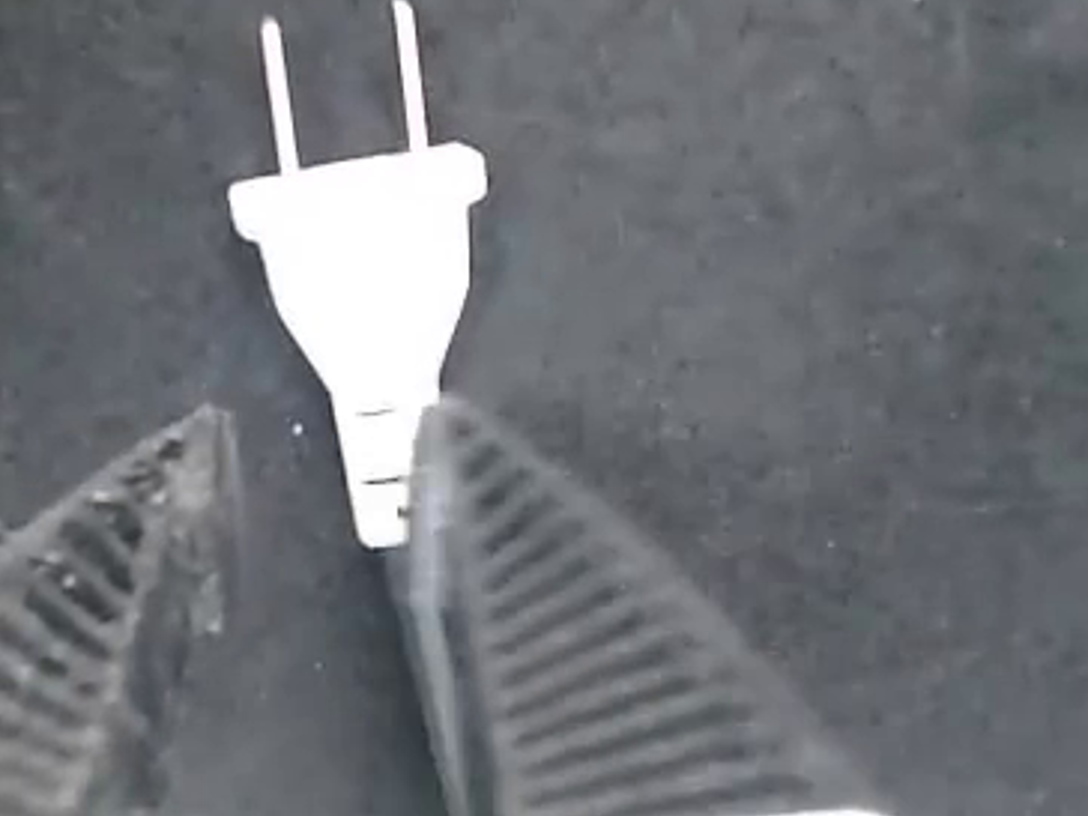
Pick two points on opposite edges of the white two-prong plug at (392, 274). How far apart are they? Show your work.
Actual size ≈ 2.1 cm
Endpoints: (259, 249), (468, 289)
Size in the image = sqrt((468 - 259)^2 + (289 - 249)^2) = 213 px
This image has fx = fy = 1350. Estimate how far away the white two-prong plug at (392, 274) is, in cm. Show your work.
Depth = focal length * actual size / size in the image = 1350 * 2.1 / 213 = 13.3 cm
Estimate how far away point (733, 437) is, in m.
0.144
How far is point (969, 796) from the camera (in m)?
0.150
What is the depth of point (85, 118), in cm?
13.4
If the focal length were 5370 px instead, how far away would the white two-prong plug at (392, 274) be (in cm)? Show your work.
Depth = focal length * actual size / size in the image = 5370 * 2.1 / 213 = 52.9 cm
